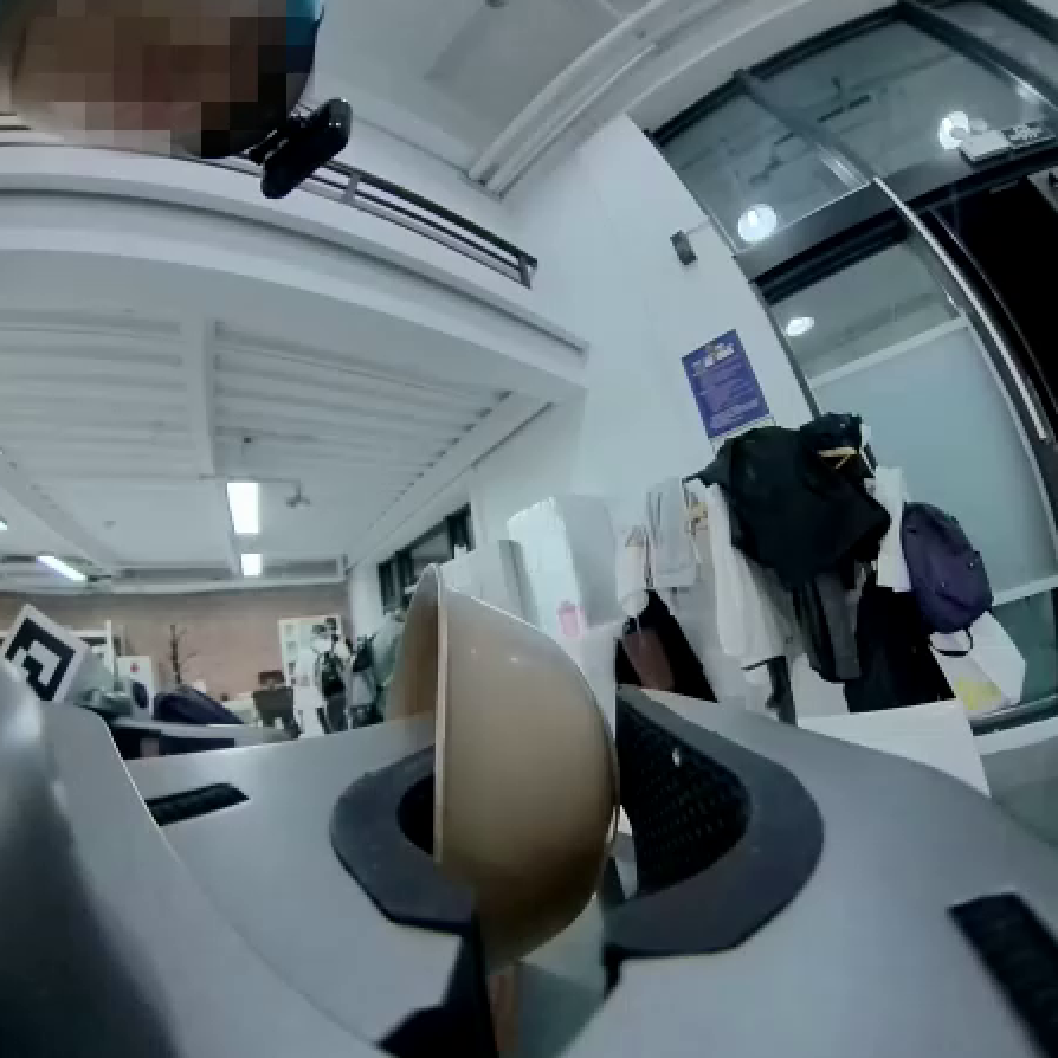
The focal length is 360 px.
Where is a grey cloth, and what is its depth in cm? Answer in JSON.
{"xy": [673, 557], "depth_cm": 130.0}
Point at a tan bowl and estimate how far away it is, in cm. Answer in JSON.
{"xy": [526, 775], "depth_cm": 7.6}
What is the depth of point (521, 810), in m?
0.072
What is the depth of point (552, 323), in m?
1.815
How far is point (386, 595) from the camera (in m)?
4.750
